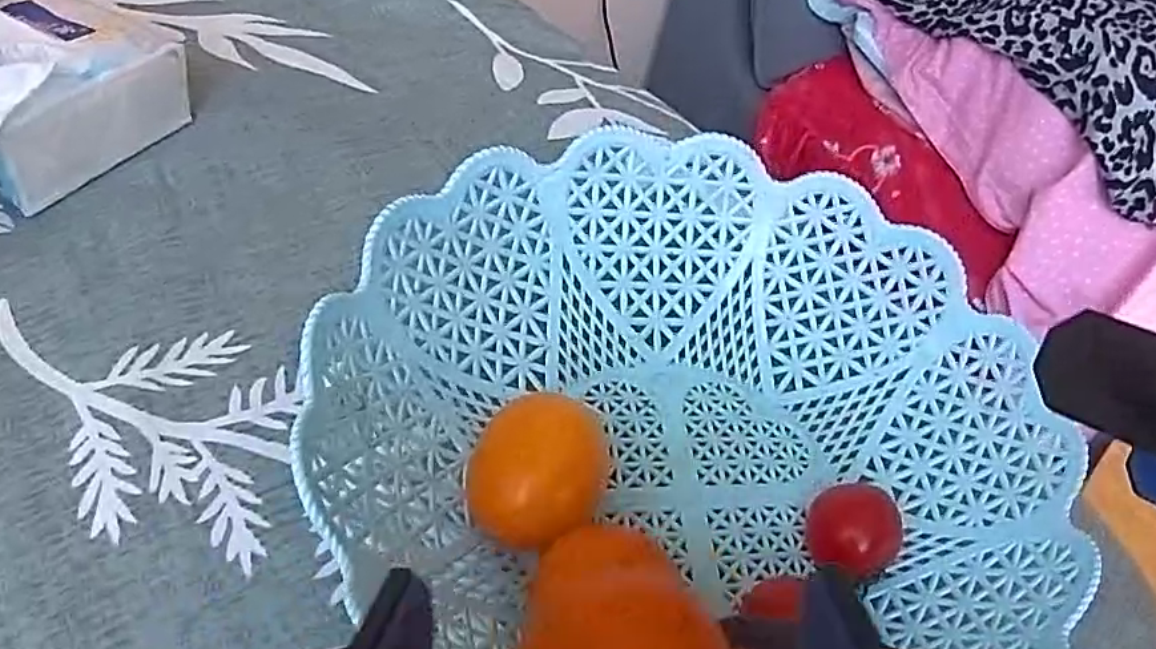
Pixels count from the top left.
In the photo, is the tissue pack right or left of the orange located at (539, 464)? Left.
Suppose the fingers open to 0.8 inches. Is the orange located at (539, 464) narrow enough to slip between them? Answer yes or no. No.
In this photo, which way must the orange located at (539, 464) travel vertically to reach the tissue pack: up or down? Up.
